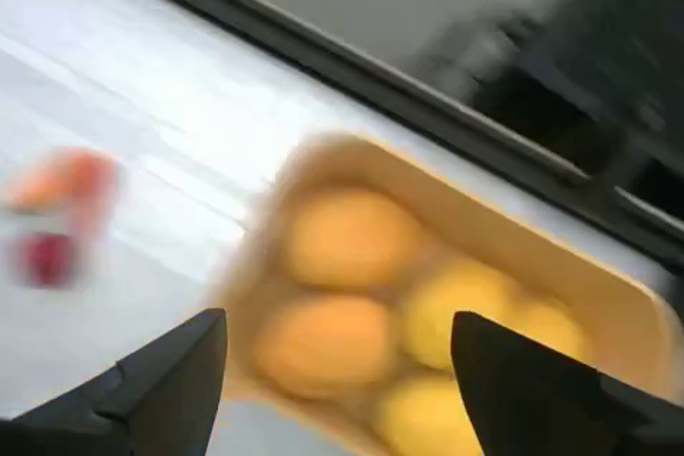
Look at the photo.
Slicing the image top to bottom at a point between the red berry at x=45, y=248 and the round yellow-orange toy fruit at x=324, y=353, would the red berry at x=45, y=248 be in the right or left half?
left
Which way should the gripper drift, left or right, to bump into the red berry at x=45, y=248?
left
